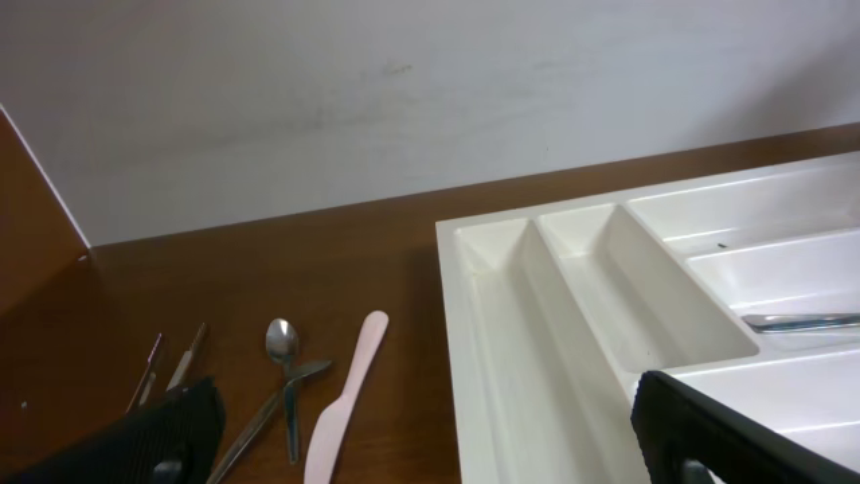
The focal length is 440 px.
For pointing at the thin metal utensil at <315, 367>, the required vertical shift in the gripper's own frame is down.
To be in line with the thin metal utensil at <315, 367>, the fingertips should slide 9 centimeters to the left.
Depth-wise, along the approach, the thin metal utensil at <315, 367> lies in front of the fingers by 20 centimeters.
